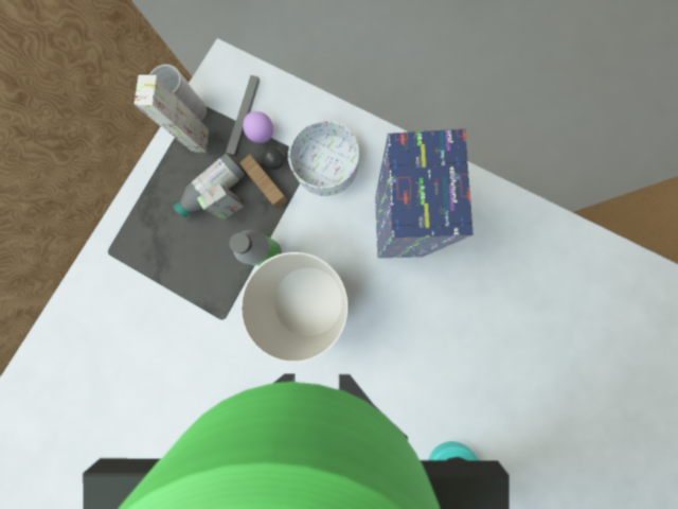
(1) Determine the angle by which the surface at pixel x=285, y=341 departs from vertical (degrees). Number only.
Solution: 7
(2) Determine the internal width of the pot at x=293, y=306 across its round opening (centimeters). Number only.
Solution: 15.2
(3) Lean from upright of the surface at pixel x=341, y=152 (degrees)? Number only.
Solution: 90
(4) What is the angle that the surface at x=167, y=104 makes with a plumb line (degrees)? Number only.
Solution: 0
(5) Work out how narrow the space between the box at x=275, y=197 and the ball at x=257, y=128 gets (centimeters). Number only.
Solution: 2.8
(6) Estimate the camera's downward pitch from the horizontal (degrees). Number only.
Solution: 83
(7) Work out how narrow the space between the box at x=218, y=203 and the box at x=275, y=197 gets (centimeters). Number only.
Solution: 4.6
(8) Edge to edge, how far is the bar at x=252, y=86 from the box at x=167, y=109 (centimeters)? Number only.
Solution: 4.8
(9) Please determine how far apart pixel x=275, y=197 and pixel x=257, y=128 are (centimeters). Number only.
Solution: 13.0
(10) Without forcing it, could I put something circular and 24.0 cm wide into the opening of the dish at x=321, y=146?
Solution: No.
